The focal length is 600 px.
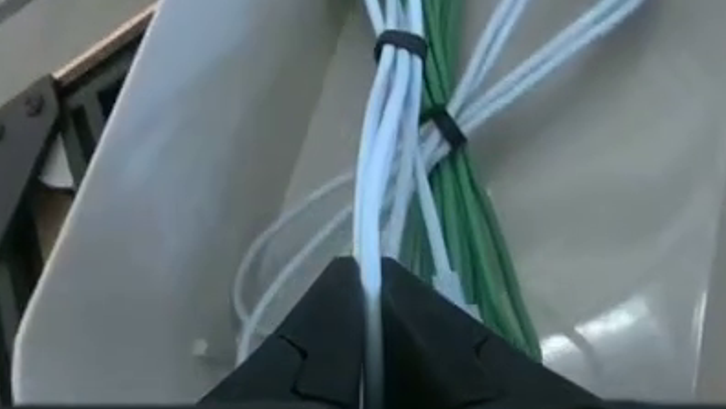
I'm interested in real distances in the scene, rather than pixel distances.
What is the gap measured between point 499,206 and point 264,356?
0.13 m

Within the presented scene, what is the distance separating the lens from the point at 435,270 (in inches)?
5.81

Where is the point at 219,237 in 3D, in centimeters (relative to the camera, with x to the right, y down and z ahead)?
(-4.2, 1.0, 17.0)

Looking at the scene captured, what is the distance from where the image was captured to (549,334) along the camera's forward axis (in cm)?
16.7

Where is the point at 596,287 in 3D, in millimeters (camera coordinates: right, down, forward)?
(63, 22, 168)

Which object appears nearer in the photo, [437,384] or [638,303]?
[437,384]

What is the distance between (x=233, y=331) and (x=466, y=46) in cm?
11.8

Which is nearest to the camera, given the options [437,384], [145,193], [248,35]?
[437,384]

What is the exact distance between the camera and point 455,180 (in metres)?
0.16

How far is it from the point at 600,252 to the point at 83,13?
1.76m

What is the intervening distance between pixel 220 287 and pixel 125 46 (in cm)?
11.4

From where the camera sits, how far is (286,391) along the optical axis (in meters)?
0.06

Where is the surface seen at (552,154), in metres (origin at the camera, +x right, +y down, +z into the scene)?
(0.056, -0.015, 0.182)

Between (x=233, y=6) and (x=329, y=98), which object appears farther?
(x=329, y=98)

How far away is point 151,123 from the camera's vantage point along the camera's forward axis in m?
0.14

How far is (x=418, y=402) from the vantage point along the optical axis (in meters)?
0.07

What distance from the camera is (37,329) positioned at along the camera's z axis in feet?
0.40

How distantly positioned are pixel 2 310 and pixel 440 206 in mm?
162

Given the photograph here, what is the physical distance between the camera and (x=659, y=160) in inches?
6.83

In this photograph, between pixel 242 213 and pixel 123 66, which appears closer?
pixel 242 213

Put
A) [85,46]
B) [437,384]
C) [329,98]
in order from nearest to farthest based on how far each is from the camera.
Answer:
[437,384] < [329,98] < [85,46]

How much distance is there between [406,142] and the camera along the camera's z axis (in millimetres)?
142
